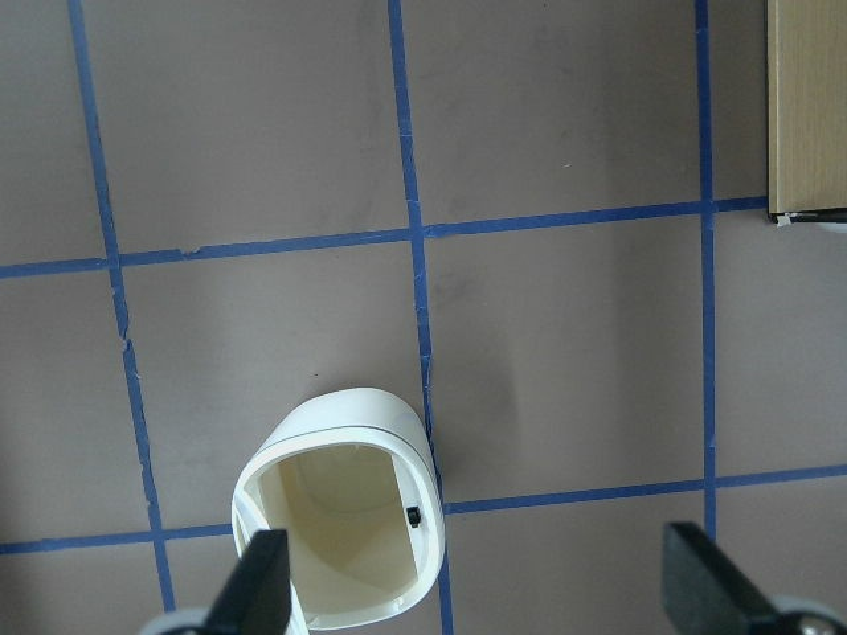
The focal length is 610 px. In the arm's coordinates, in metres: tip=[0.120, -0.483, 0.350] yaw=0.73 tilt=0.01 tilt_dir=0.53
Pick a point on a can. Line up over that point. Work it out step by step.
Can: at (344, 417)
Spot straight below the gripper: (437, 347)
Error right in the picture ≈ -0.065 m
Error up in the picture ≈ -0.031 m
Picture right, in the arm's axes = (cos(yaw), sin(yaw)) = (cos(0.73), sin(0.73)) = (0.745, 0.667)
Picture up, in the arm's axes = (-sin(yaw), cos(yaw)) = (-0.667, 0.745)
Move = error right × picture right + error up × picture up = -0.065 × (0.745, 0.667) + (-0.031) × (-0.667, 0.745) = (-0.028, -0.066) m
New position = tip + move = (0.120, -0.483) + (-0.028, -0.066) = (0.092, -0.549) m
Distance to move = √((-0.028)² + (-0.066)²) = 0.072 m
Lined up before the move (within 0.02 m)? 0.072 ≥ 0.02, so no
